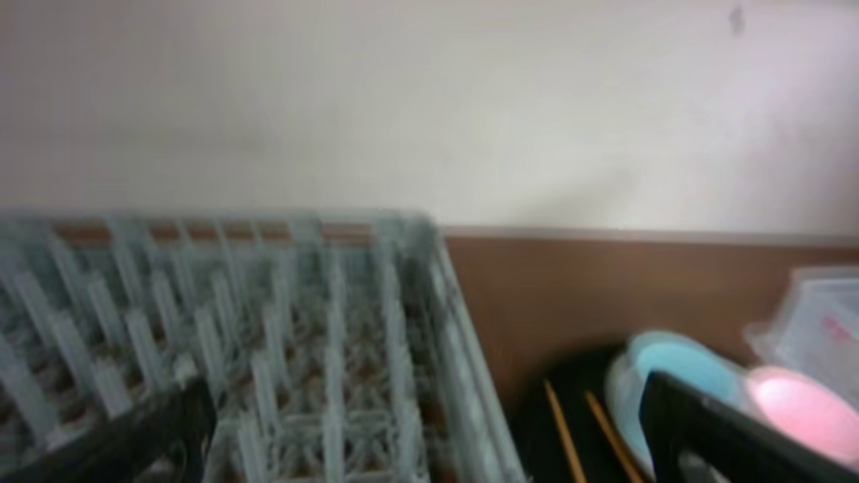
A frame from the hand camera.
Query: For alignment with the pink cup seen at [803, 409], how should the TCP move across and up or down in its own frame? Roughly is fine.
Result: Right: 29 centimetres, down: 19 centimetres.
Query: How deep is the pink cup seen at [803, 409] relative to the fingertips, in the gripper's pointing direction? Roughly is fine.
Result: 17 centimetres.
